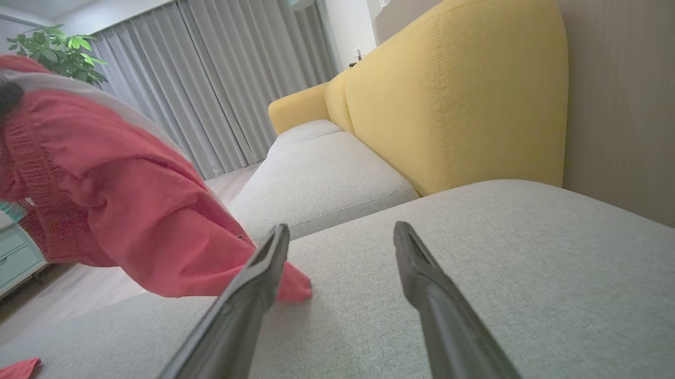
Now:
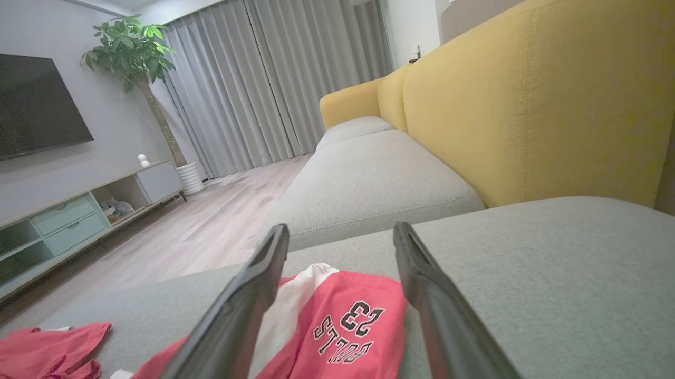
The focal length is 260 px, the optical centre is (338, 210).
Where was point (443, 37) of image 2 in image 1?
[378, 41]
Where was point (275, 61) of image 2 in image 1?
[217, 69]
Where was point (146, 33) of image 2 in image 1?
[71, 45]
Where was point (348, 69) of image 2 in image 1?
[295, 75]
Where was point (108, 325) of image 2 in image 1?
[37, 360]
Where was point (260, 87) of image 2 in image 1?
[204, 96]
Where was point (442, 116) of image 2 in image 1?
[378, 116]
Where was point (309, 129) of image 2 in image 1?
[260, 136]
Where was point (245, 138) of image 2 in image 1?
[193, 150]
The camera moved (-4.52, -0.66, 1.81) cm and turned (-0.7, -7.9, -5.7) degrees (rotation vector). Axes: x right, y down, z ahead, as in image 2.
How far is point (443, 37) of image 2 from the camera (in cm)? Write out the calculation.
Same point in image 1: (378, 41)
Lens distortion: small
Without the rotation = (378, 41) rotated by (0.7, 7.9, 5.7) degrees = (434, 37)
Shift in x = 434 - 443 = -9 px, too small to triangulate
Depth by eye: about 150.2 cm
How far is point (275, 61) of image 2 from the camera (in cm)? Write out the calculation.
Same point in image 1: (217, 69)
Lens distortion: small
Without the rotation = (217, 69) rotated by (0.7, 7.9, 5.7) degrees = (271, 63)
Shift in x = 271 - 275 = -4 px, too small to triangulate
Depth by eye: about 328.8 cm
